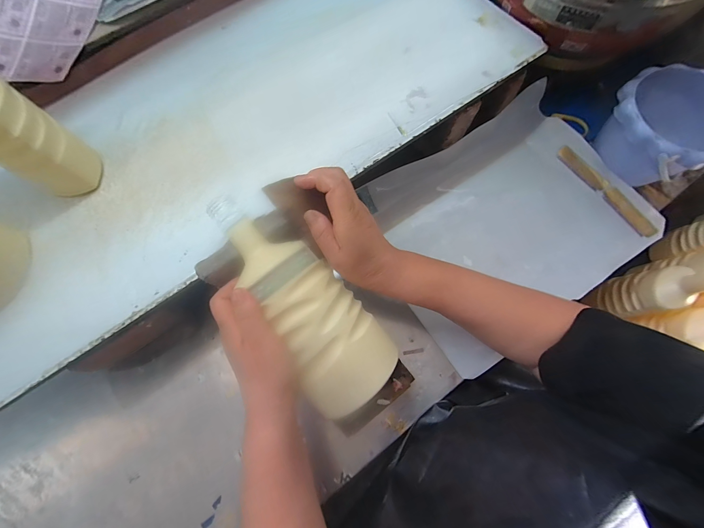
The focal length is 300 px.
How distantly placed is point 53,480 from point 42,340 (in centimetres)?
21.5

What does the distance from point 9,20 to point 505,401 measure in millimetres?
836

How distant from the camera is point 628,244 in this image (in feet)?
1.50

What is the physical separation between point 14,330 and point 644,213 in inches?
32.68

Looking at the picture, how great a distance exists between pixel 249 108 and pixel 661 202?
2.082 ft

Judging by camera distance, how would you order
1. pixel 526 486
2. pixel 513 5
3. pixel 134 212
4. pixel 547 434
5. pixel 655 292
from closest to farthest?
1. pixel 526 486
2. pixel 547 434
3. pixel 134 212
4. pixel 513 5
5. pixel 655 292

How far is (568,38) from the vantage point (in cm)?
39.8

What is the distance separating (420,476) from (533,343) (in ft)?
0.56

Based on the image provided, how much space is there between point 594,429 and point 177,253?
1.396 ft

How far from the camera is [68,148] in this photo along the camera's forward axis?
13.50 inches

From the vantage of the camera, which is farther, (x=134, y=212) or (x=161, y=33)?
(x=161, y=33)

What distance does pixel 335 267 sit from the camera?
309mm

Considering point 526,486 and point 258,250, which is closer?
point 526,486

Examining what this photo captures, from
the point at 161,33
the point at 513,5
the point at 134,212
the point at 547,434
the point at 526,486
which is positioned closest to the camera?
the point at 526,486

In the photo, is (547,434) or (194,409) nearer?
(547,434)

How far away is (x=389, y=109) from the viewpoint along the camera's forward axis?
15.24 inches

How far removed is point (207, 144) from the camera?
1.285 feet

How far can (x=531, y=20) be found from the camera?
398 millimetres

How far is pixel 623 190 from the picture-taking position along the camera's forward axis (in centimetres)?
45.7

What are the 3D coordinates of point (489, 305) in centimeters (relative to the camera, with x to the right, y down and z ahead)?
(14.5, 4.4, 31.5)

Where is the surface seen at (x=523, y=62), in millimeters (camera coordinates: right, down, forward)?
(225, -265, 393)

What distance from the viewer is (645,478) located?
17.8cm

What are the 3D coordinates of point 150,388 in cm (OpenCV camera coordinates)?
(-28.1, 17.4, 41.6)
